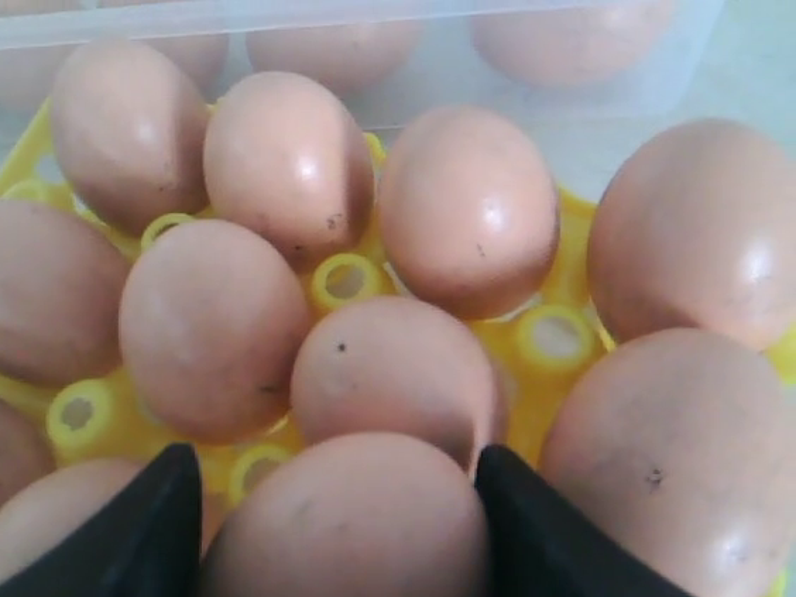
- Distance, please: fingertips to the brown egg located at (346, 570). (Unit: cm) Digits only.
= 3.5
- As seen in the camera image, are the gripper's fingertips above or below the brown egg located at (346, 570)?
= above
